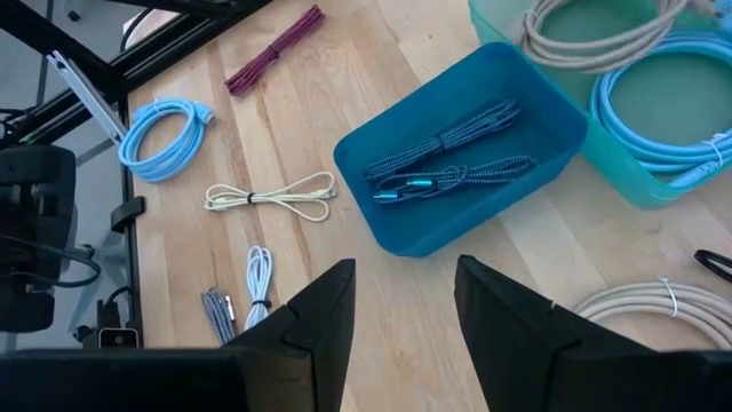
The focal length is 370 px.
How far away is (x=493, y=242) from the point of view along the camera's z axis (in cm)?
33.3

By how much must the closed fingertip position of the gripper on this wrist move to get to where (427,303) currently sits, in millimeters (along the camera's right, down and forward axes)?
(44, 67, 226)

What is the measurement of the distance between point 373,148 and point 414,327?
17.5 cm

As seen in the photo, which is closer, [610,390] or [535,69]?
[610,390]

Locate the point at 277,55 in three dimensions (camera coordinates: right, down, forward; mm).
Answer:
(-124, -213, 511)

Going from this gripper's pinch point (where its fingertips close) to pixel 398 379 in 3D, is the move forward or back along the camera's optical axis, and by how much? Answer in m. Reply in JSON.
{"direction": "forward", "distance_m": 0.213}

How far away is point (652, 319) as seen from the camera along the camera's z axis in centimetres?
27.4

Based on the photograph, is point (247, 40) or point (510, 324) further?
point (247, 40)

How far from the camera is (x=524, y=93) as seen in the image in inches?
14.09

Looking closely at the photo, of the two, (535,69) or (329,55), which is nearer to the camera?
(535,69)

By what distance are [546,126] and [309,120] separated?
26.7 cm

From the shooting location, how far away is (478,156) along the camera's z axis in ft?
1.19

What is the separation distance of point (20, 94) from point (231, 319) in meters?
2.98

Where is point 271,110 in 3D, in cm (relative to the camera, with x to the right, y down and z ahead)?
(-12.6, -13.0, 48.8)

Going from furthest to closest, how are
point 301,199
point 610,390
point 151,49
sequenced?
point 151,49 → point 301,199 → point 610,390

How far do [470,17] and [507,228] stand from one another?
252 millimetres

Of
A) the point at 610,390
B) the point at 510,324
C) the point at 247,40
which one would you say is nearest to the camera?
the point at 610,390

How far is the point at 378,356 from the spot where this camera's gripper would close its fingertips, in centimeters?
25.3

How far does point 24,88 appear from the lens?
2354 millimetres

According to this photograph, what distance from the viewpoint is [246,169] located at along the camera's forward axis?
1.528 ft

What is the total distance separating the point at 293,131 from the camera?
462mm

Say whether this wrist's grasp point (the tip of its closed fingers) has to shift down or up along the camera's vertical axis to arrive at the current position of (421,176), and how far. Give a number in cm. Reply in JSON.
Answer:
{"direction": "up", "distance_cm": 5.0}

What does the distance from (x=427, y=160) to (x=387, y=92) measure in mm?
109

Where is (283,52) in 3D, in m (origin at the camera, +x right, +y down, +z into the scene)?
(-0.118, -0.221, 0.518)

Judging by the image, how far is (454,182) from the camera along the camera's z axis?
1.153 feet

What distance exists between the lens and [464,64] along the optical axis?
0.33 metres

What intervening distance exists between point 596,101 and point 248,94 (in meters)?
0.42
